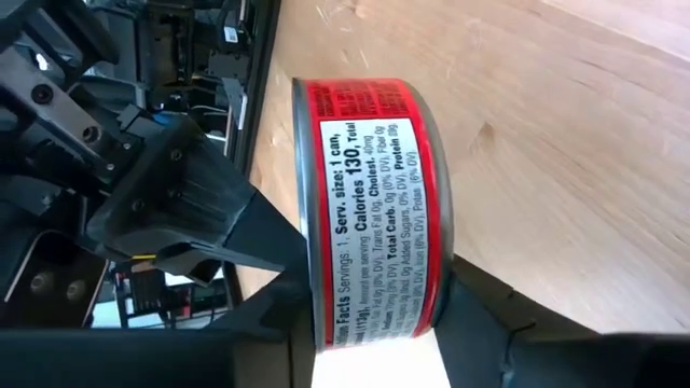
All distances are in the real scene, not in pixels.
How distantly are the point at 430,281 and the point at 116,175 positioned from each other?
0.401 feet

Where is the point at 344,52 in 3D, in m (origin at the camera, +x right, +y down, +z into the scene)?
(-0.003, -0.107, 0.257)

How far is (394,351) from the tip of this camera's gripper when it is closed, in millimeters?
133

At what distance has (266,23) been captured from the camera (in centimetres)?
39.1

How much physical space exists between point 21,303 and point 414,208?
0.158 metres

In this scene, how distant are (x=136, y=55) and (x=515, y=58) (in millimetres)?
339

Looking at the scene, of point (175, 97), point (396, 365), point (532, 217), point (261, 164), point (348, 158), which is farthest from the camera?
point (261, 164)

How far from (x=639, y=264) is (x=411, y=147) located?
0.082 m

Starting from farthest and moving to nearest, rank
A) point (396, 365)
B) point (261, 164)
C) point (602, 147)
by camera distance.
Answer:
point (261, 164) > point (396, 365) > point (602, 147)

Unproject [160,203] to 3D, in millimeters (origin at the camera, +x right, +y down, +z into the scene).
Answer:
(-76, 2, 140)

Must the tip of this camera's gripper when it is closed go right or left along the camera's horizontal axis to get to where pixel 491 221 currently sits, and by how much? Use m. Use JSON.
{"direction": "right", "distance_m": 0.051}

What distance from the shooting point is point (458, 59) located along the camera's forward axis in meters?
0.161

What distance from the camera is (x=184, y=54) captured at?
1.201ft

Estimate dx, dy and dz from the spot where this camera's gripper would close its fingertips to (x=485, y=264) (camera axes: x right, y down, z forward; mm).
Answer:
(50, 11, 44)

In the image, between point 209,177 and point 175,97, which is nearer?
point 209,177

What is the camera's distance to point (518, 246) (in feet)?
0.454

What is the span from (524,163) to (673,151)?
0.045 meters

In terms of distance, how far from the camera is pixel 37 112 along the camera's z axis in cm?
10.8

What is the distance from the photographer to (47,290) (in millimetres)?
143

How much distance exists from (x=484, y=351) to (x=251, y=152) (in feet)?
1.521

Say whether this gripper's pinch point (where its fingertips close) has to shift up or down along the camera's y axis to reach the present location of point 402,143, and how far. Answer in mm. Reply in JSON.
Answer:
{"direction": "up", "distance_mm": 32}

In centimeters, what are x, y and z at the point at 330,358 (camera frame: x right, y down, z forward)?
(-1.6, 14.0, 30.2)

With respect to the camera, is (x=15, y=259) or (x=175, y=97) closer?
(x=15, y=259)

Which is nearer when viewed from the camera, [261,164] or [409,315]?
[409,315]

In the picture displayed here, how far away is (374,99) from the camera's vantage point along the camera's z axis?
0.088 m

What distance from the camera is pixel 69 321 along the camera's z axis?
0.153 metres

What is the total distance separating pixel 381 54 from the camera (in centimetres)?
21.5
